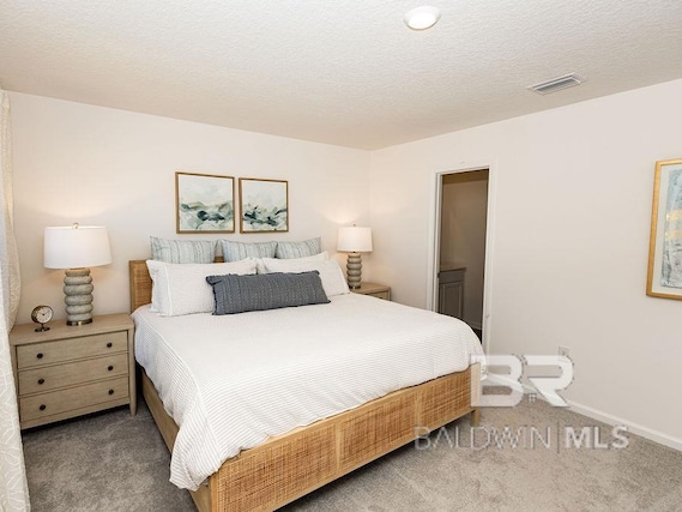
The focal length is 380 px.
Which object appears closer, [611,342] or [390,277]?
[611,342]

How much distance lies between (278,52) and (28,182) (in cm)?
213

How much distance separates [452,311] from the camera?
187 inches

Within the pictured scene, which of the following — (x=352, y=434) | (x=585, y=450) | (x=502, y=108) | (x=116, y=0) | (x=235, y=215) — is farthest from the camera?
(x=235, y=215)

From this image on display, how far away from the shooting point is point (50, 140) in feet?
8.93

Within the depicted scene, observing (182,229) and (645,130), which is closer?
(645,130)

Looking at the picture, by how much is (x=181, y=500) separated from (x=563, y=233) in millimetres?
3056

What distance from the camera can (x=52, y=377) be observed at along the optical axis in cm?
239

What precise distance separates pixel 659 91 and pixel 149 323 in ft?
11.9

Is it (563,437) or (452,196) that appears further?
(452,196)

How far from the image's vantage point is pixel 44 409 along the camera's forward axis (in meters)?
2.38

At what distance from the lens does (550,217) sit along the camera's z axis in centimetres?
302

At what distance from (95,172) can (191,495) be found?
2.45m

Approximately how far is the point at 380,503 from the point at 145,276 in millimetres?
2381

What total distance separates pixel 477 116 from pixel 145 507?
3.46 metres

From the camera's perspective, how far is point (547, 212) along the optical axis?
3.04 metres

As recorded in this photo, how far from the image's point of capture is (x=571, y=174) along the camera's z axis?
2.88 meters

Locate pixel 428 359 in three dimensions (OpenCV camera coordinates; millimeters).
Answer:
(518, 615, 2281)

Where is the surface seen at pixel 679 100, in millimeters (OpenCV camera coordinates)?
(2062, -953, 2401)

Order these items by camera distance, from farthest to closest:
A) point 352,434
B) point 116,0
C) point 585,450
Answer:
point 585,450 → point 352,434 → point 116,0

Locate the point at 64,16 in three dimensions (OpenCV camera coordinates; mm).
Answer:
(-1248, -1079, 1653)

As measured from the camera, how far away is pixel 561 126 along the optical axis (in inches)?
115

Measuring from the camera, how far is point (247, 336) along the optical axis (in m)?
2.17
